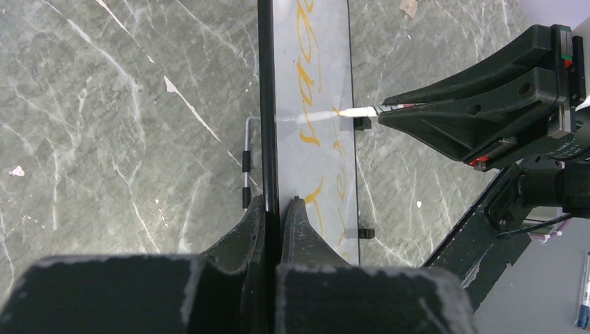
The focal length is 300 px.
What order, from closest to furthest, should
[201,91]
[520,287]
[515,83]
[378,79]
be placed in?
[515,83], [201,91], [378,79], [520,287]

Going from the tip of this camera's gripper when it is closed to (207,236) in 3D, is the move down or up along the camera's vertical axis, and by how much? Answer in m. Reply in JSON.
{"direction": "down", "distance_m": 0.064}

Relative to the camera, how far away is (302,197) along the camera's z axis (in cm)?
16.2

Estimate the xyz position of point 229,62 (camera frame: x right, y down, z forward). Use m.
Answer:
(-0.081, -0.135, 0.380)

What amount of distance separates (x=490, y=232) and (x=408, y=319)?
22.57 inches

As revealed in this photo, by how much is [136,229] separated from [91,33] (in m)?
0.226

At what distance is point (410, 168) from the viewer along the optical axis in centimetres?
45.9

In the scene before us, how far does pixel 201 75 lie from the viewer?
0.368 meters

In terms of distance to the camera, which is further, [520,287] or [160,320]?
[520,287]

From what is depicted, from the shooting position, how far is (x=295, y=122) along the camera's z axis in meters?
0.163

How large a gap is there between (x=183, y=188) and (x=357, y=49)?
1.027 feet

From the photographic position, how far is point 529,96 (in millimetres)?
177

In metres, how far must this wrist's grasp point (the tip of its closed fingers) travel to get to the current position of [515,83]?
0.170

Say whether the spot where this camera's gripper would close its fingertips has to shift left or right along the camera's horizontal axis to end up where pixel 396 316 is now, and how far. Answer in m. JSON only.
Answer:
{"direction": "right", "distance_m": 0.017}

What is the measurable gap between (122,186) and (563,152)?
0.405m

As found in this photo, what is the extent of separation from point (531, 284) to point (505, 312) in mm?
77

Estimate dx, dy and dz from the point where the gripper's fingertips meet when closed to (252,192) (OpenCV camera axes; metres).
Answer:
(-0.046, 0.012, 0.232)

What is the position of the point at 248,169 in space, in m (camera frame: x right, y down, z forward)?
(-0.057, 0.001, 0.379)

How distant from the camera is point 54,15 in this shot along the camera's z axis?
322 mm

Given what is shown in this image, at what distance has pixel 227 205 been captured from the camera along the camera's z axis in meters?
0.369

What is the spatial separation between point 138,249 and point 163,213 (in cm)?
4.7

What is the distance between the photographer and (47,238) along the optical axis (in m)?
0.309

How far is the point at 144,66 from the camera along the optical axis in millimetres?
348

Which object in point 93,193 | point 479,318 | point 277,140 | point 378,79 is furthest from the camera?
point 479,318

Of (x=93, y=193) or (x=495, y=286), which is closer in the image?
(x=93, y=193)

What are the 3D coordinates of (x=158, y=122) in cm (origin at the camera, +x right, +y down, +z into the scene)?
(-15.9, -5.4, 34.9)

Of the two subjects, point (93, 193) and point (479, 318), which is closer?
point (93, 193)
